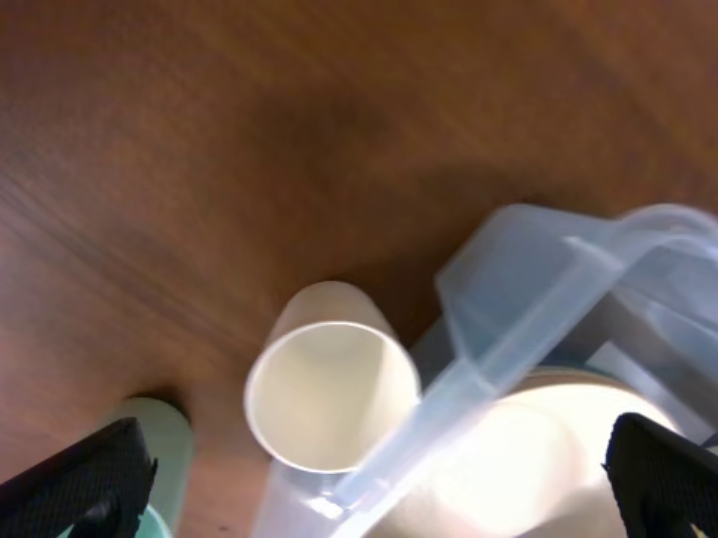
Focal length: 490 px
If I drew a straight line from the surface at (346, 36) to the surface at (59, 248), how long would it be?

7.7in.

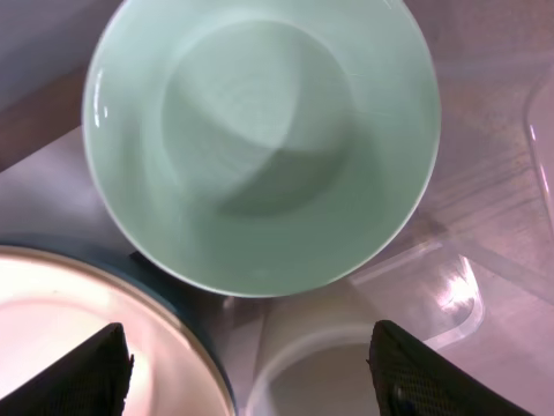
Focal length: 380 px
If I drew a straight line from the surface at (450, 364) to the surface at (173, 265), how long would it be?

4.0in.

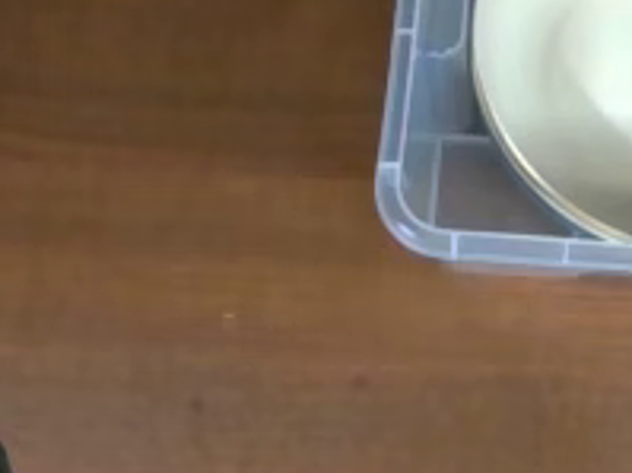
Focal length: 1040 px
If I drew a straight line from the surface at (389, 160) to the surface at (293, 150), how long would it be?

6.2in.

